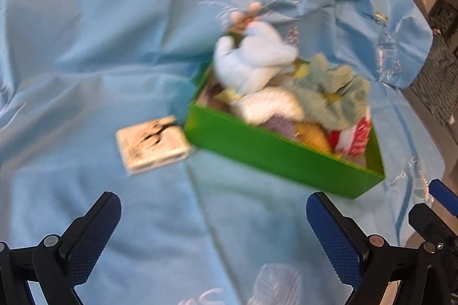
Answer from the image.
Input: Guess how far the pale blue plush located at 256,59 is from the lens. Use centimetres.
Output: 24.6 cm
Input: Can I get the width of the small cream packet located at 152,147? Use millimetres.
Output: 55 mm
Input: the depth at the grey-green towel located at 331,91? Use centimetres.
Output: 23.3 cm
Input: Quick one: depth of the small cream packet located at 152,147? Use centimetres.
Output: 23.7 cm
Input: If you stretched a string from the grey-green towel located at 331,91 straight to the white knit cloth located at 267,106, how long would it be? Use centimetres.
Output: 8.2 cm
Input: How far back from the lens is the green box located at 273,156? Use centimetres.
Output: 24.6 cm
